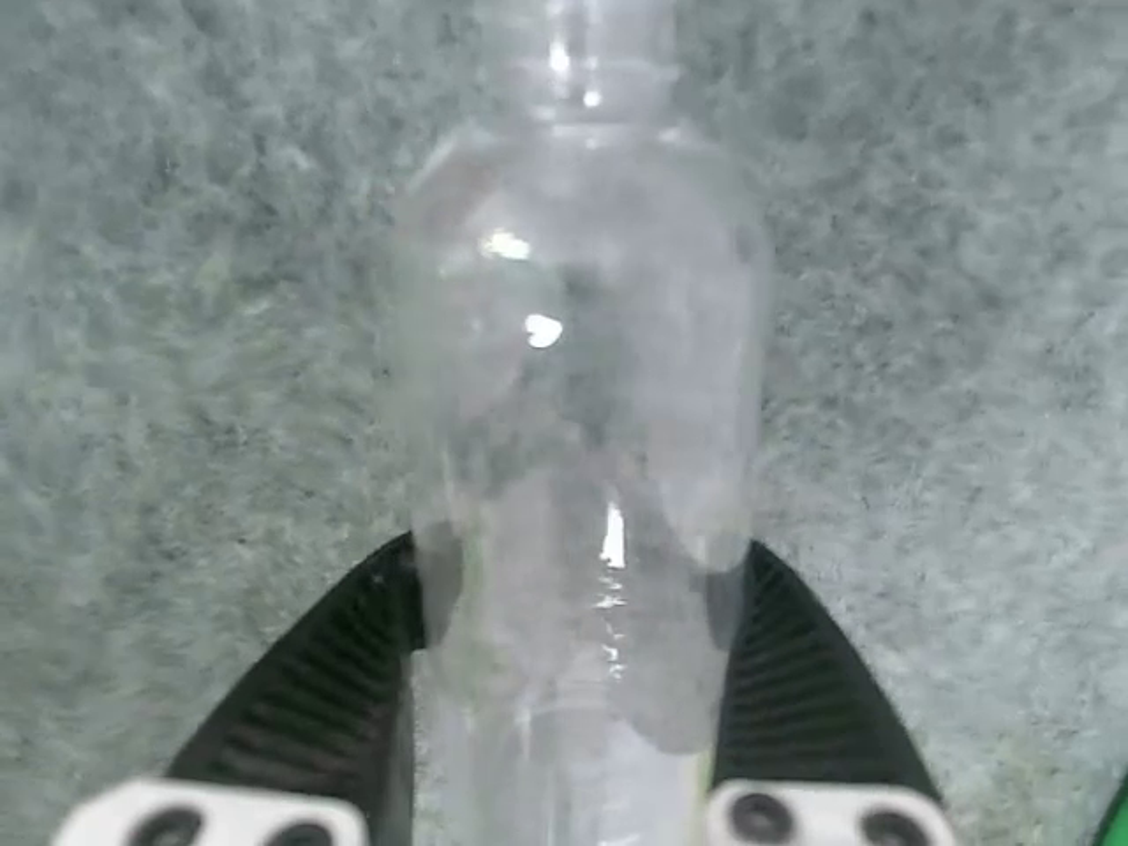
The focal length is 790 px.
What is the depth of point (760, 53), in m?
0.134
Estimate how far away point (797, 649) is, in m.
0.101
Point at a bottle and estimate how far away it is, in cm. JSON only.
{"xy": [586, 251], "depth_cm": 12.8}
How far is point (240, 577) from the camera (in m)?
0.149
